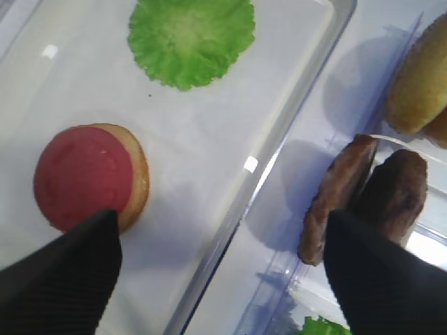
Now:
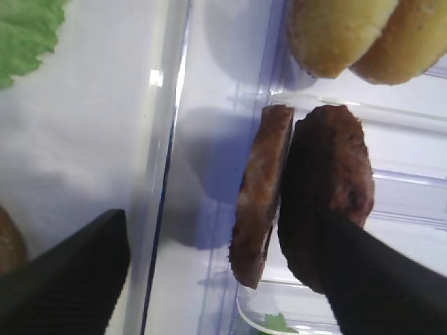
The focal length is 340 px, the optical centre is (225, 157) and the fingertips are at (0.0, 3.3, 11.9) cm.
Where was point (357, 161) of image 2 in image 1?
[417, 177]
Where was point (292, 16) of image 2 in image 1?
[391, 85]
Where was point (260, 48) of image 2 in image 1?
[359, 113]
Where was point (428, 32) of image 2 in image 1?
out of view
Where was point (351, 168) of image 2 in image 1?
[411, 180]
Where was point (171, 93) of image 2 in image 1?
[287, 120]
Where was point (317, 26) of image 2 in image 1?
[408, 89]
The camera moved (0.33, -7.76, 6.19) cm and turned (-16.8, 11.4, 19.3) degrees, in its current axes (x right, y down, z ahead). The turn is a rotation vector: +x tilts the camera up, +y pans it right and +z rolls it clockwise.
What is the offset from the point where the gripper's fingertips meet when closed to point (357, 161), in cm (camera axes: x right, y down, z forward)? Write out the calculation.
Same point in image 1: (417, 177)
Lens distortion: small
Corrected for the turn = (417, 177) rotated by (16.8, -11.4, -19.3) degrees = (323, 28)
Parallax in y = 28 − 161 = -133 px
Pixels from centre = 28 − 157 = -129 px
Depth = (focal length × move down − pixels from centre × move ahead) ÷ parallax = (340 × (-7.76) − (-129) × 6.19) ÷ (-133) = (-2638.4 − (-798.51)) ÷ (-133) = -1839.89 ÷ (-133) = 13.8 cm
Right of the camera = (x − centre x) × depth ÷ focal length = (357 − 225) × 13.8 ÷ 340 = 5.4 cm
Down from the camera = (y − centre y) × depth ÷ focal length = (161 − 157) × 13.8 ÷ 340 = 0.2 cm
From the fingertips = (right, down, depth) − fingertips = (5.4, 0.2, 13.8) − (0.0, 3.3, 11.9) = (5.4, -3.1, 1.9) cm
Between the fingers? no
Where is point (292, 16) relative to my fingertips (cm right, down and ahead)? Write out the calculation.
Same point in image 1: (391, 85)
Lens distortion: small
Corrected for the turn = (391, 85) rotated by (16.8, -11.4, -19.3) degrees = (279, -64)
Parallax in y = -64 − 16 = -80 px
Pixels from centre = -64 − 157 = -221 px
Depth = (focal length × move down − pixels from centre × move ahead) ÷ parallax = (340 × (-7.76) − (-221) × 6.19) ÷ (-80) = (-2638.4 − (-1367.99)) ÷ (-80) = -1270.41 ÷ (-80) = 15.9 cm
Right of the camera = (x − centre x) × depth ÷ focal length = (292 − 225) × 15.9 ÷ 340 = 3.1 cm
Down from the camera = (y − centre y) × depth ÷ focal length = (16 − 157) × 15.9 ÷ 340 = -6.6 cm
From the fingertips = (right, down, depth) − fingertips = (3.1, -6.6, 15.9) − (0.0, 3.3, 11.9) = (3.1, -9.9, 4.0) cm
Between the fingers? no
